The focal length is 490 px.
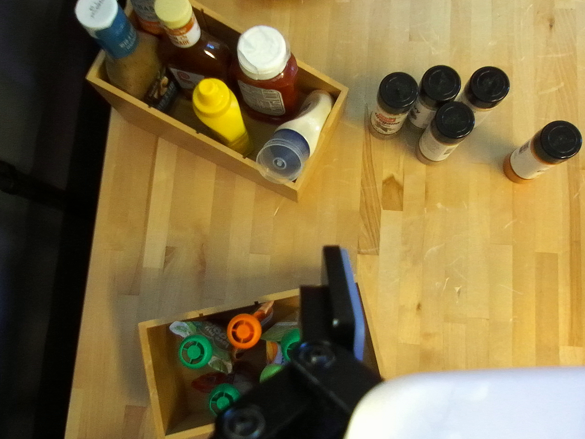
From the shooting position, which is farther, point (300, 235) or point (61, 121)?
point (61, 121)

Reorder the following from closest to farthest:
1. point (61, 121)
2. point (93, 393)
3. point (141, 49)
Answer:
point (141, 49), point (93, 393), point (61, 121)

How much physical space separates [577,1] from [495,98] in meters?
0.25

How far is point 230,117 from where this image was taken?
544 millimetres

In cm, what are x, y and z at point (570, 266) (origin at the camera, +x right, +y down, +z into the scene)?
(35.1, 5.9, 62.4)

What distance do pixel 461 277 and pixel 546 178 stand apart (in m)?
0.17

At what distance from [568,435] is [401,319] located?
1.852 ft

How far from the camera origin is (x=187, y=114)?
650 mm

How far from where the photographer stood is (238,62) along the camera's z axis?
0.53 m

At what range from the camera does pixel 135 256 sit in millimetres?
644

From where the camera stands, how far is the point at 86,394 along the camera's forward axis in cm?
61.4

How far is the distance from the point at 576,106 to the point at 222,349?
0.56 metres

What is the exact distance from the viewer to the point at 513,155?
2.026 feet

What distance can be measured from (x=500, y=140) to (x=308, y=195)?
26.4 cm

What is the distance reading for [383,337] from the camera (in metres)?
0.61

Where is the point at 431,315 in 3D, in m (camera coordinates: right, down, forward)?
(0.174, 0.121, 0.617)

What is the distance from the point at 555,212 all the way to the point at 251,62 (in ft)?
1.41

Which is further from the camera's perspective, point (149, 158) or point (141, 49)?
point (149, 158)

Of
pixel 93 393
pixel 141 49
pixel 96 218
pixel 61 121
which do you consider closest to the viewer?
pixel 141 49

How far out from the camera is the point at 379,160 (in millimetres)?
657

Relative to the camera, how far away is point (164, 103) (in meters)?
0.62

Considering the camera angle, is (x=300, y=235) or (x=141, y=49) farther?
(x=300, y=235)

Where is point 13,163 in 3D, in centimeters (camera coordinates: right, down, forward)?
(-42.4, -8.6, 73.5)
